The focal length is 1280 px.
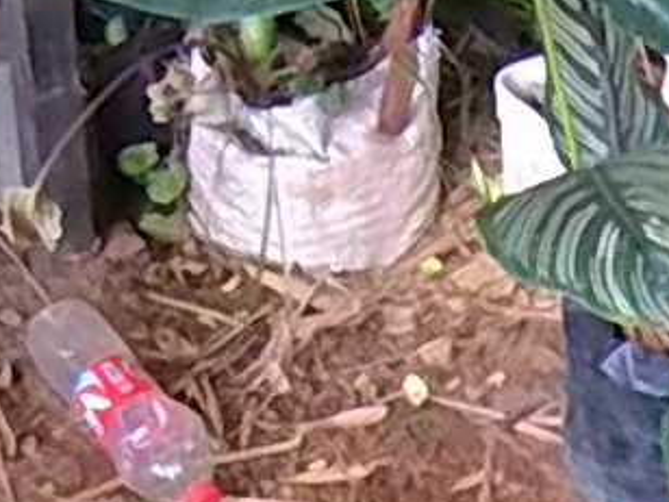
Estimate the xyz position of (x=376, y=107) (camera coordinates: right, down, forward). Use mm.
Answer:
(52, -175, 1549)

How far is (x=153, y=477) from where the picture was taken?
1288 mm

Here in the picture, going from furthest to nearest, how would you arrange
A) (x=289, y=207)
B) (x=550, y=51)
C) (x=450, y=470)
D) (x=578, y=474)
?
(x=289, y=207) → (x=450, y=470) → (x=578, y=474) → (x=550, y=51)

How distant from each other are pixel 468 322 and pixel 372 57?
0.353m

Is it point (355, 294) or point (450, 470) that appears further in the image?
point (355, 294)

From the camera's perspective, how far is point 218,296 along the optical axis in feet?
5.170

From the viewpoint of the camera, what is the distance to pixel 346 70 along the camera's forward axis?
1.541m

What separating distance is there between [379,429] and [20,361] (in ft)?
1.345

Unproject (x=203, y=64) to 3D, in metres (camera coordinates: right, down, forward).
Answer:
(-0.157, -0.223, 1.522)

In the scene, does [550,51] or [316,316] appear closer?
[550,51]

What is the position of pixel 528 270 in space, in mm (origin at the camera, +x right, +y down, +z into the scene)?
(99, 10, 650)

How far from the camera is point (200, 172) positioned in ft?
5.303

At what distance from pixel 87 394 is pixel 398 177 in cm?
47.6

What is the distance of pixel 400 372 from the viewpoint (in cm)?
143.2

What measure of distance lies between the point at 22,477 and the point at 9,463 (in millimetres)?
23

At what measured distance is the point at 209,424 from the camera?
53.23 inches

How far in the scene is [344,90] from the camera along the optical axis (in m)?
1.537

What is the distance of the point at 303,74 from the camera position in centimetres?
152.3

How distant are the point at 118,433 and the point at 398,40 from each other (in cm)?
59.8

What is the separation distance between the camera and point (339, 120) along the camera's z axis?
1538mm

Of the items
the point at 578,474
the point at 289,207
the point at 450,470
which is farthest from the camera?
the point at 289,207

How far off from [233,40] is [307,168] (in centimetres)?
18.9

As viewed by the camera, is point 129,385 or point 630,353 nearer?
point 630,353
